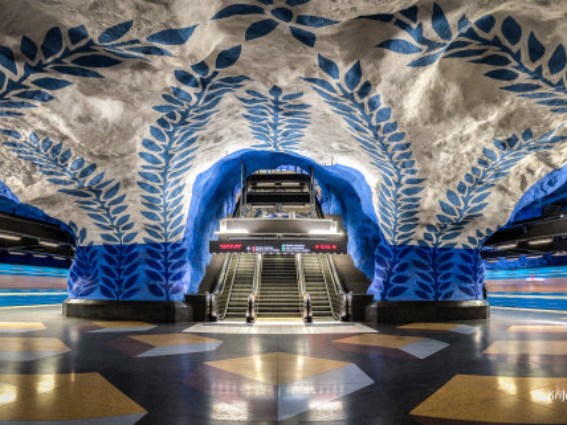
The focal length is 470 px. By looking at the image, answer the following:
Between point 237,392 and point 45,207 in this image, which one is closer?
point 237,392

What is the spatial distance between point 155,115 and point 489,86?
16.5 feet

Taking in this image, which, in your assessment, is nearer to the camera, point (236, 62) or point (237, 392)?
point (237, 392)

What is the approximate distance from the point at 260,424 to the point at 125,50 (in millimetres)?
4392

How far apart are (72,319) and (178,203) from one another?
377cm

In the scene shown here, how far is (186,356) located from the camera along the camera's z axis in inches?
221

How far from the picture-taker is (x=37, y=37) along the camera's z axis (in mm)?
5242

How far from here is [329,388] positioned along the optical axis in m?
4.00

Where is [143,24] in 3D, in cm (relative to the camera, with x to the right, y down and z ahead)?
(-147, -198, 494)

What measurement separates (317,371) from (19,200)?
848 cm

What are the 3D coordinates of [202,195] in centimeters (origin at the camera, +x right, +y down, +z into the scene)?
(-221, -47, 1276)

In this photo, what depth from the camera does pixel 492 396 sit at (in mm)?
3788

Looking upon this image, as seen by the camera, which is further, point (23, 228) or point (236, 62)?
point (23, 228)

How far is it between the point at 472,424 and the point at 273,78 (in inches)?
197

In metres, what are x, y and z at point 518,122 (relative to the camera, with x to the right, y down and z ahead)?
(3.79, -1.45, 7.68)

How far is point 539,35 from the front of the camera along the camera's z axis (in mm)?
5564

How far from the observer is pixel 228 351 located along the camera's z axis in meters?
6.10

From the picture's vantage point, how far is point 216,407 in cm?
341

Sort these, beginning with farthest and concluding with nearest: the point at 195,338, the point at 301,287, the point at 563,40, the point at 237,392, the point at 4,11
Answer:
the point at 301,287 > the point at 195,338 > the point at 563,40 > the point at 4,11 > the point at 237,392

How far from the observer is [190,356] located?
18.4ft

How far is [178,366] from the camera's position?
16.3 feet

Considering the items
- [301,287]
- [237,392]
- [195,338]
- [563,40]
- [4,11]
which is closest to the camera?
[237,392]

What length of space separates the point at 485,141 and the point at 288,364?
5.48 metres
